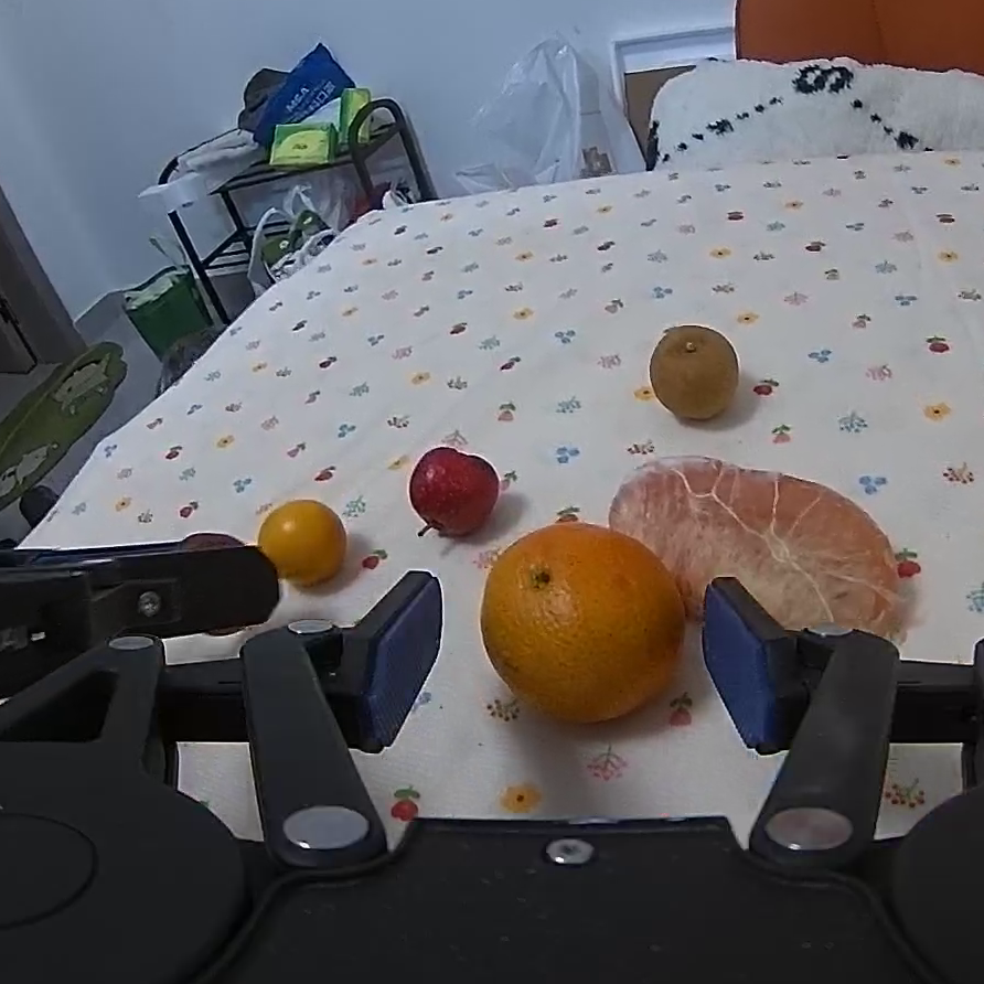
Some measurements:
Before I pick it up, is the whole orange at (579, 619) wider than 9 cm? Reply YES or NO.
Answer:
NO
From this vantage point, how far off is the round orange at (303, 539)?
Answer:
about 21.2 cm
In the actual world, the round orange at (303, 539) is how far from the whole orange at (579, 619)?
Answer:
about 9.5 cm
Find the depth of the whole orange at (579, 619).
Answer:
about 15.2 cm
